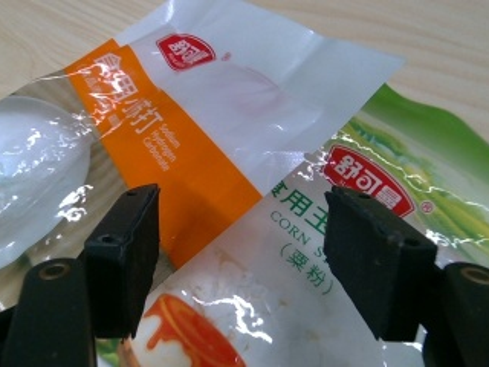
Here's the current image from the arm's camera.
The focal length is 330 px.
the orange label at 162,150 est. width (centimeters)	3.6
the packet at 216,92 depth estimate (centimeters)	14.5
